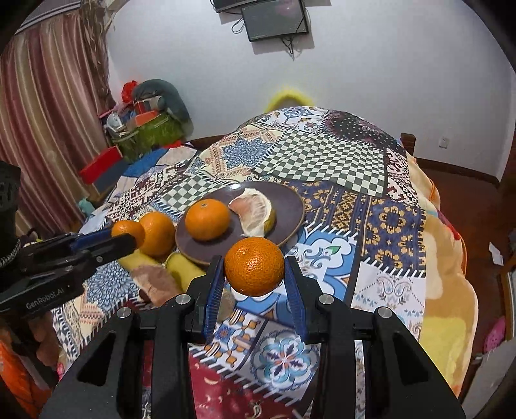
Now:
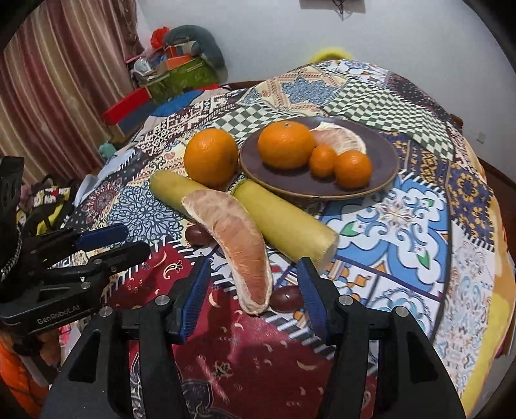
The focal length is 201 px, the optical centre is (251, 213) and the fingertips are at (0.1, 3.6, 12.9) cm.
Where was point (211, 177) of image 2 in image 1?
[155, 250]
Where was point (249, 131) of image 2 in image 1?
[188, 204]
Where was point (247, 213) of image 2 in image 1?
[173, 280]
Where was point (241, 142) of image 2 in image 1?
[180, 217]
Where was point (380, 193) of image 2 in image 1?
[281, 251]
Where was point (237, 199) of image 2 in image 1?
[167, 270]
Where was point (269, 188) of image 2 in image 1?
[190, 259]
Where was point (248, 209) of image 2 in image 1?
[175, 276]
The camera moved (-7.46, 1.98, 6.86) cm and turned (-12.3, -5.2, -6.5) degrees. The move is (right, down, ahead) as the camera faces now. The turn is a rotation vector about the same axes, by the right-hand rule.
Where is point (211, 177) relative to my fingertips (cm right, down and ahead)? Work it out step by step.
Match in image 1: (155, 250)
Lens distortion: too large to triangulate
Depth by eye ≈ 20.7 cm
Right of the camera ≈ -4.3 cm
Down from the camera ≈ -3.8 cm
Offset = (right, down, depth) - fingertips = (-4.3, -3.8, 20.7) - (0.1, 3.6, 12.9) = (-4.4, -7.4, 7.8) cm
Is that point where the fingertips would close? no
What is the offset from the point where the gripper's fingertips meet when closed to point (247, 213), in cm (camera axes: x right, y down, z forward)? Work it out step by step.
Match in image 1: (173, 280)
Lens distortion: too large to triangulate
Depth by eye ≈ 16.3 cm
Right of the camera = (x - centre x) * depth / focal length = (247 - 251) * 16.3 / 201 = -0.3 cm
Down from the camera = (y - centre y) * depth / focal length = (213 - 213) * 16.3 / 201 = 0.0 cm
Offset = (right, down, depth) - fingertips = (-0.3, 0.0, 16.3) - (0.1, 3.6, 12.9) = (-0.4, -3.6, 3.4) cm
Is that point where the fingertips would close? no
